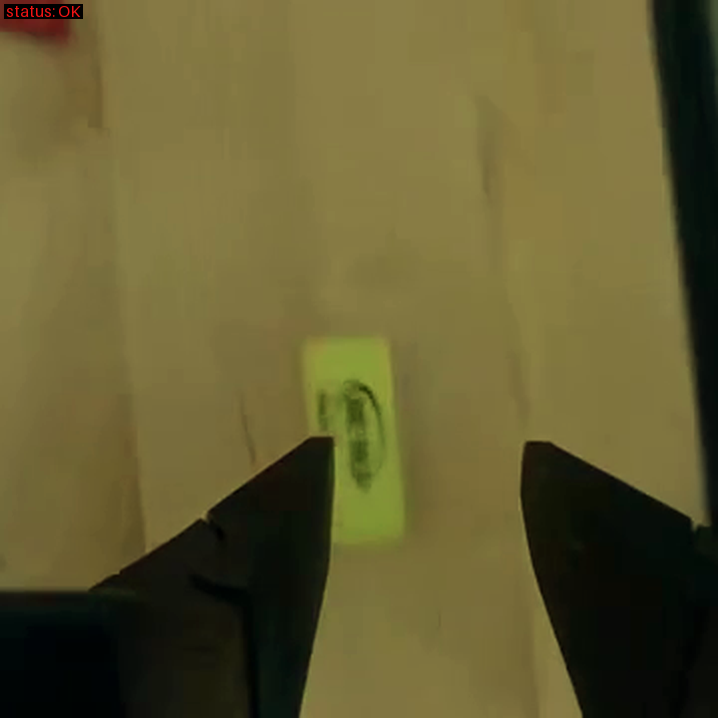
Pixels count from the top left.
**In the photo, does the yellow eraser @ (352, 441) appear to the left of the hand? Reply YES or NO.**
YES

